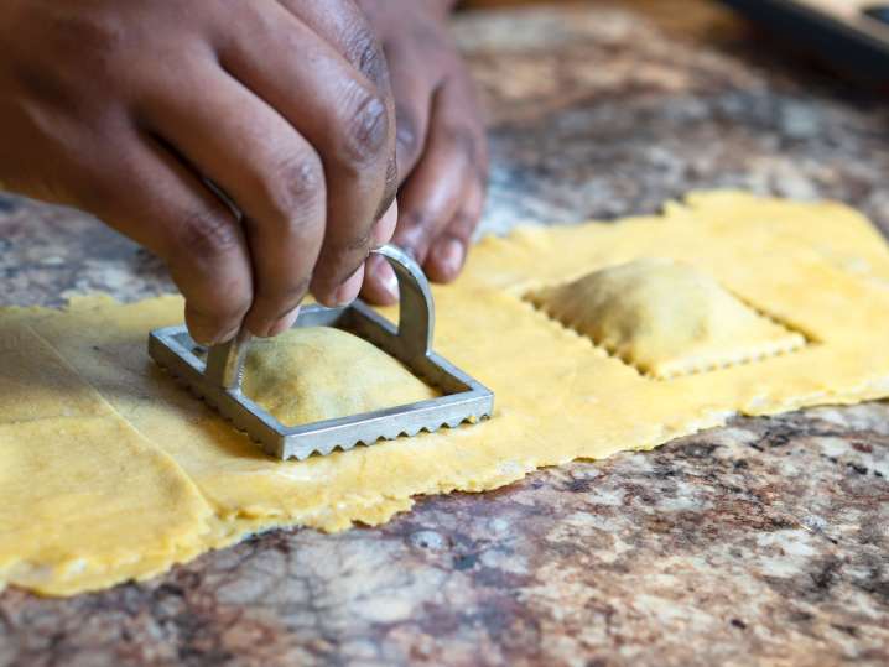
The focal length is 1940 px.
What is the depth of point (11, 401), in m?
0.467
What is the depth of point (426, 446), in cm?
47.6
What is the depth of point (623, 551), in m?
0.448
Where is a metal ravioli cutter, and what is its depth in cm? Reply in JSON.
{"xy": [342, 431], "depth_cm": 46.3}
